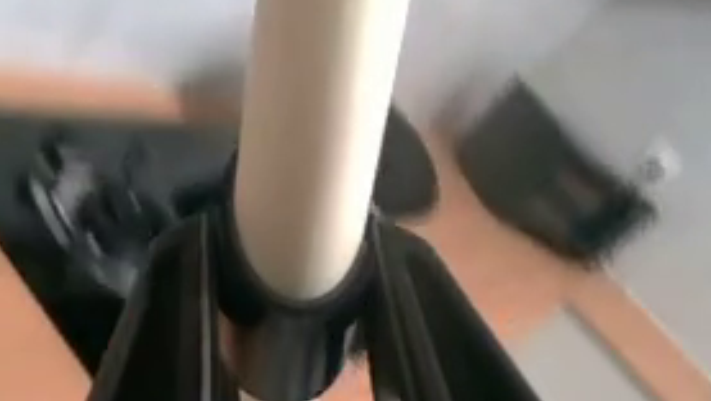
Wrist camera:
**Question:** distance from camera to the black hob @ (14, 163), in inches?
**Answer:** 31.0

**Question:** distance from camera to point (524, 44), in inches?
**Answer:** 74.3

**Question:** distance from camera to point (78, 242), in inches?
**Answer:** 30.4

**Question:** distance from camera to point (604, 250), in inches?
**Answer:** 73.6

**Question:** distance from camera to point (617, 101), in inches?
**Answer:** 77.2

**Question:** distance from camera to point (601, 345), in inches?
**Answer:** 69.5

